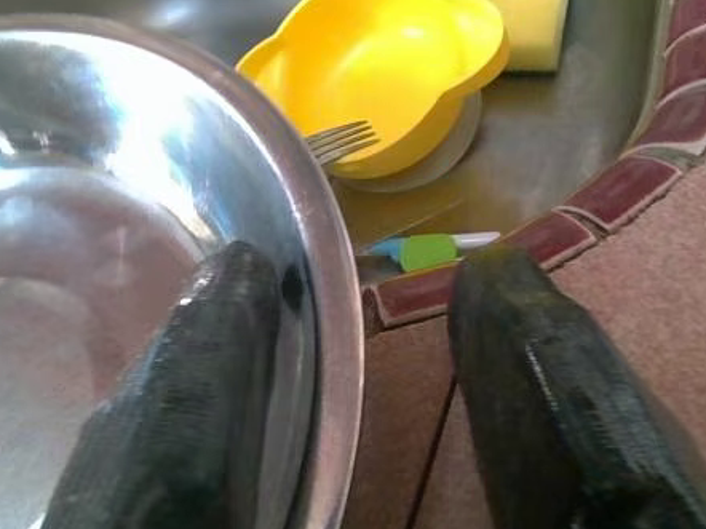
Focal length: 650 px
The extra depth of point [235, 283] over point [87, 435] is 23 mm.
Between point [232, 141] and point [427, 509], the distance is 71 mm.
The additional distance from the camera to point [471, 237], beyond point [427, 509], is 213 mm.
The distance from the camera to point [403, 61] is 330 mm.
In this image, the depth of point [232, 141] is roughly 118 mm.
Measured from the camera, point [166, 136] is 134 mm away.
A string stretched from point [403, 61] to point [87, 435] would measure 299 mm.
